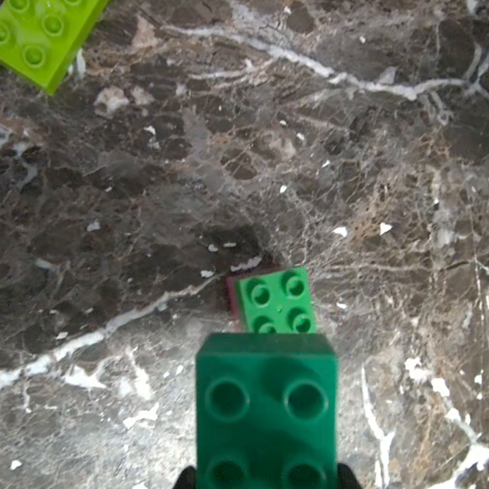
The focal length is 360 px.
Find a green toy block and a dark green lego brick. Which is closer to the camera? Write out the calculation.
Green toy block: pixel (275, 300), depth ≈ 16.0 cm
Dark green lego brick: pixel (266, 410), depth ≈ 7.6 cm
Compare the depths: 7.6 < 16.0
Closer: dark green lego brick
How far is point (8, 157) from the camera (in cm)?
17.0
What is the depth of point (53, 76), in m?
0.166
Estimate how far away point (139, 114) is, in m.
0.183
